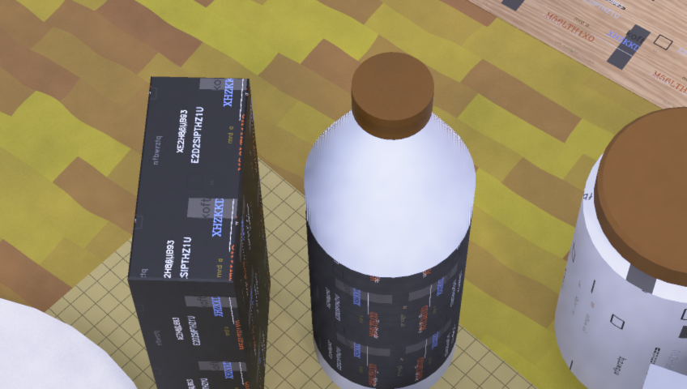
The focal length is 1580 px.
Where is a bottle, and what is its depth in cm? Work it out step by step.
Pixel: (388, 232)
Edges: (306, 220), (471, 220)
Size in the image = 471 - 306 = 165 px
True size ~ 6.5 cm
Distance from the camera = focal length * true size / size in the image = 1580 * 6.5 / 165 = 62.2 cm
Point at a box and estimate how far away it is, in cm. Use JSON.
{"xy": [201, 237], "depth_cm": 57.9}
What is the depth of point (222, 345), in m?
0.617
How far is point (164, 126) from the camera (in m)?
0.604
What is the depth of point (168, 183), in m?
0.591
